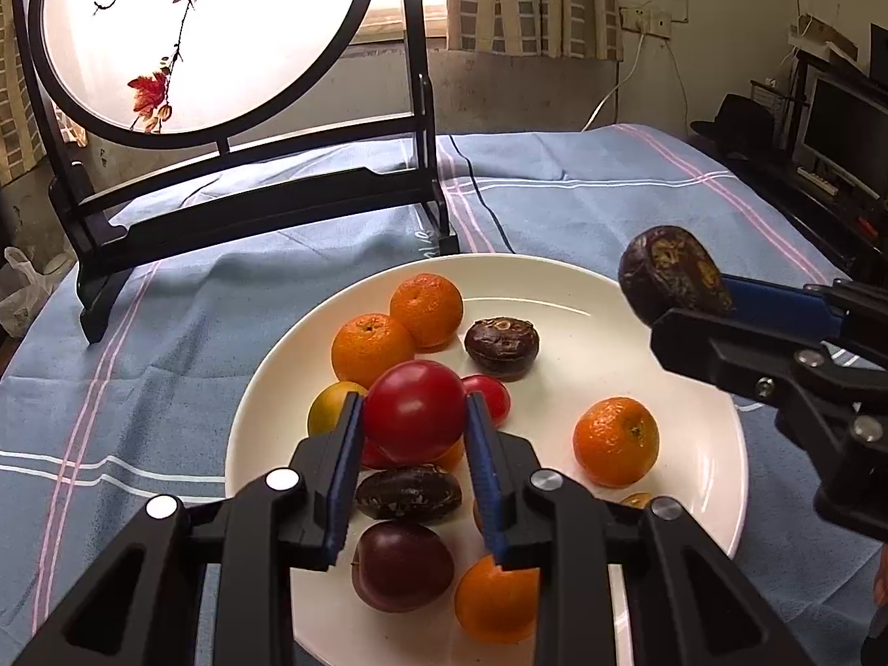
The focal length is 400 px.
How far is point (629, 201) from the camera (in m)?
0.385
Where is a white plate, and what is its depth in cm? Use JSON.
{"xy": [593, 339], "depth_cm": 23.2}
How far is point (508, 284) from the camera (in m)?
0.259
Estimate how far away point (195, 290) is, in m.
0.319
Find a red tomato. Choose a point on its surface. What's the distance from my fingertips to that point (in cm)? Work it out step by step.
Where the fingertips would meet: pixel (411, 410), depth ≈ 13.1 cm
Red tomato: pixel (414, 412), depth ≈ 10.4 cm
Ahead = object depth - fingertip depth = 10.4 - 13.1 = -2.7 cm
Right of the fingertips ≈ 0.1 cm
Down from the fingertips ≈ -0.6 cm
Distance = √(ahead² + right² + down²) = √((-2.7)² + 0.1² + (-0.6)²) = 2.8 cm
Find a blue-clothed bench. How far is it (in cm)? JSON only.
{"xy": [170, 333], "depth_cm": 27.4}
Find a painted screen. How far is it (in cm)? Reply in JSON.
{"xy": [203, 6], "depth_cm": 21.2}
